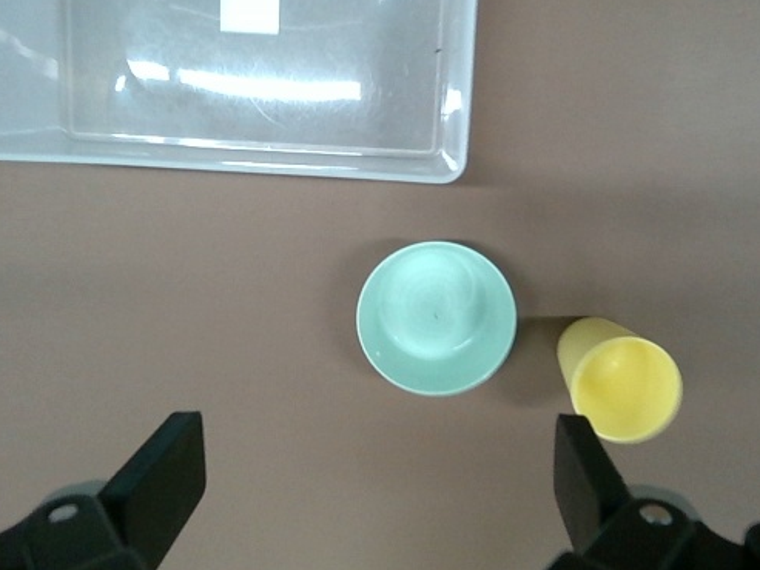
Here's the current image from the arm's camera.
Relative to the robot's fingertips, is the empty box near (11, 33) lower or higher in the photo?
higher

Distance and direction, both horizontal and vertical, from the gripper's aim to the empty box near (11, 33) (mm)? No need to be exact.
left: 269, up: 172

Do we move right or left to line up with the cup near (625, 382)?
right

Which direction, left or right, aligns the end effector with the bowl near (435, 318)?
right

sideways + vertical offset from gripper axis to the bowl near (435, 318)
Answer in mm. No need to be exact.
right: 25, down: 44

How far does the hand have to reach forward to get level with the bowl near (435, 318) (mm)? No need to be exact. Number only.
327

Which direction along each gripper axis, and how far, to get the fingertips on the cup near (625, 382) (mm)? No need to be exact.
right: 170, down: 86, forward: 288

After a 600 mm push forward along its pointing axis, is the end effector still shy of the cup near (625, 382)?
nope

